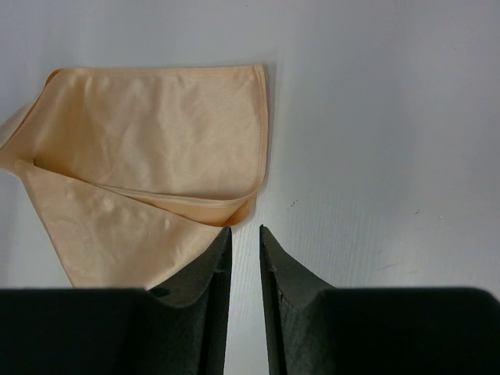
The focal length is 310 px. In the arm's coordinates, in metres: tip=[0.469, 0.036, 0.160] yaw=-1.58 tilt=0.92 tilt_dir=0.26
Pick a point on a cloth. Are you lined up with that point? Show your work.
Cloth: at (134, 162)
Where the gripper would land, going straight down: (298, 211)
Error right in the picture: about -0.186 m
Error up in the picture: about 0.054 m
Picture right, in the arm's axes = (cos(yaw), sin(yaw)) = (cos(-1.58), sin(-1.58)) = (-0.009, -1.000)
Picture up, in the arm's axes = (-sin(yaw), cos(yaw)) = (1.000, -0.009)
Move = error right * picture right + error up * picture up = -0.186 * (-0.009, -1.000) + 0.054 * (1.000, -0.009) = (0.056, 0.186) m
Target = tip + move = (0.469, 0.036) + (0.056, 0.186) = (0.525, 0.222) m
Length of the move = sqrt(0.056^2 + 0.186^2) = 0.194 m
Lined up (within 0.02 m)? 0.194 >= 0.02, so no
